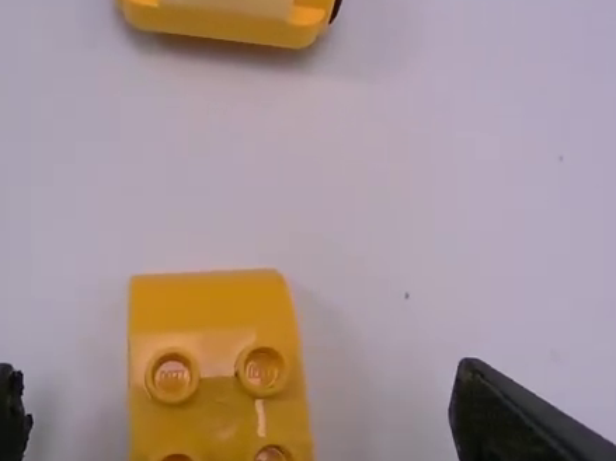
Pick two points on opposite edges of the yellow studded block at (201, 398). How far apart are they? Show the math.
True size ~ 3.1 cm
Opposite edges: (128, 401), (305, 395)
Size in the image = sqrt((305 - 128)**2 + (401 - 395)**2) = 177 px
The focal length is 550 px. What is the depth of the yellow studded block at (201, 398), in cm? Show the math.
Depth = focal length * true size / size in the image = 550 * 3.1 / 177 = 9.6 cm
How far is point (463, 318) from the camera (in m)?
0.131
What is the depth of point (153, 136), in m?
0.142
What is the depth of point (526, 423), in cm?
7.0
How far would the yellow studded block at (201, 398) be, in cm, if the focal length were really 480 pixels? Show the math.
Depth = focal length * true size / size in the image = 480 * 3.1 / 177 = 8.4 cm
